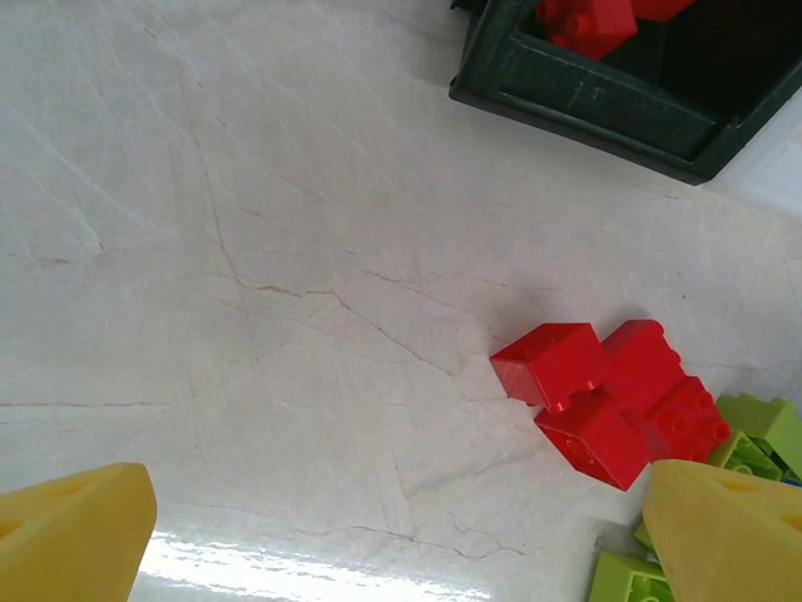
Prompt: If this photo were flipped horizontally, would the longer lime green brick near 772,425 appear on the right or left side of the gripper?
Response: left

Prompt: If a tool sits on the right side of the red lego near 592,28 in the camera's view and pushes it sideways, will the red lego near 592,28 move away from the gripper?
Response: no

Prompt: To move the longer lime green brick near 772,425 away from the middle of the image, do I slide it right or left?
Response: right

